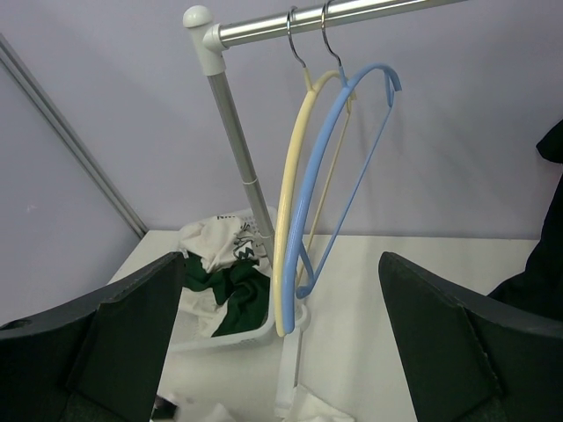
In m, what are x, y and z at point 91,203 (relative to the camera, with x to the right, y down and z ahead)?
(-0.546, -0.032, 0.963)

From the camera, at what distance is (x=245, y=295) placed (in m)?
0.680

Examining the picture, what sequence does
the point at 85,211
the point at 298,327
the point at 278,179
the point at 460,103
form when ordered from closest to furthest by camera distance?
the point at 460,103 < the point at 298,327 < the point at 278,179 < the point at 85,211

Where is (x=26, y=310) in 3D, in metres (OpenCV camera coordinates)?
(-0.616, 0.229, 0.812)

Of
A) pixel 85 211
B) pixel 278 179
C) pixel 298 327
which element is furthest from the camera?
pixel 85 211

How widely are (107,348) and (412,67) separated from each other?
22.65 inches

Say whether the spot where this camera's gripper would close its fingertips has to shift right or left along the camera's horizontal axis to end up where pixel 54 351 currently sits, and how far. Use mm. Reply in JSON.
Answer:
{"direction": "left", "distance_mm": 43}

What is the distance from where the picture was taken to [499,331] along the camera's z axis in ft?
0.223

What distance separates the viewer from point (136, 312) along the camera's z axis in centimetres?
10.2

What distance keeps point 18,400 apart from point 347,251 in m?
0.767

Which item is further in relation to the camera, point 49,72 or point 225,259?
point 49,72

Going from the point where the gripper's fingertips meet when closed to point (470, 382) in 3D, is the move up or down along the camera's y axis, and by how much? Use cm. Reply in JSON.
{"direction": "down", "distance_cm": 1.9}

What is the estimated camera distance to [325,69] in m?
0.576

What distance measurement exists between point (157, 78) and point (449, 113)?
55.7 cm

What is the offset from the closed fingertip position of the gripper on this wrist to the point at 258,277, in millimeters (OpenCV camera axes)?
(-54, 110, 562)

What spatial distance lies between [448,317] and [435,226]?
0.714m

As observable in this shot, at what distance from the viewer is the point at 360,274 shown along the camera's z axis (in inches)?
29.18

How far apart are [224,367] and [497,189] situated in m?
0.621

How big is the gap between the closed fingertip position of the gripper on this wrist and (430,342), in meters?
0.069

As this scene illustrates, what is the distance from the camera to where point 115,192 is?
100.8 centimetres

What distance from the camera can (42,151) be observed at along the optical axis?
2.752ft

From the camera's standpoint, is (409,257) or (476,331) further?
(409,257)

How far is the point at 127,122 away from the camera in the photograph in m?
0.801

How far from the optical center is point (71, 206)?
0.910 metres

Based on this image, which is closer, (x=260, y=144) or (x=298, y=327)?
(x=298, y=327)

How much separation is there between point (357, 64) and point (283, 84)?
0.136 metres

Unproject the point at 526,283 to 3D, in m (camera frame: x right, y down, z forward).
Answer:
(0.397, 0.113, 0.560)
